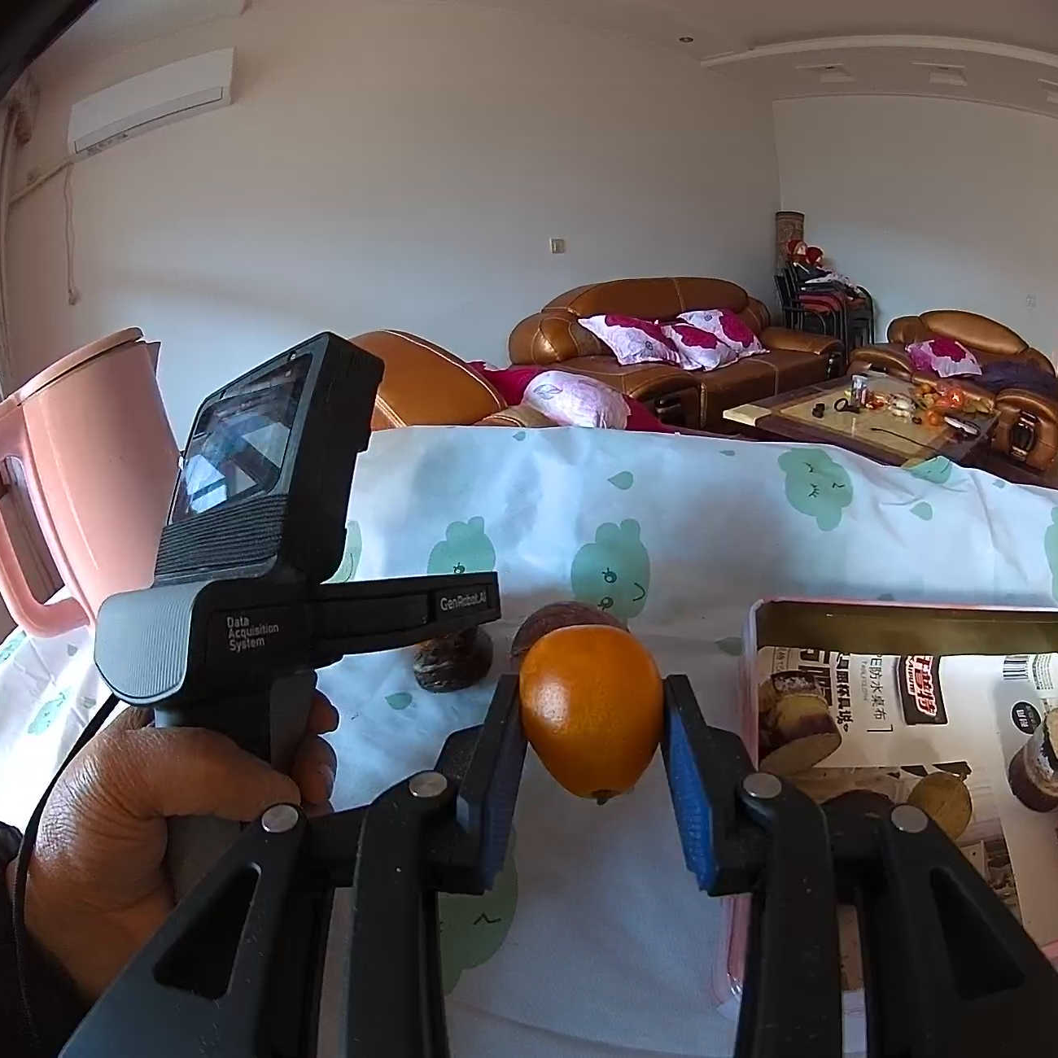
Could a parallel gripper set to 0.6 inches close around the orange at pixel (590,684)? Answer in JSON. -> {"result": false}
Estimate the distance from the camera to the orange at pixel (590,684). Answer in inches. Answer in JSON. -> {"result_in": 4.1}
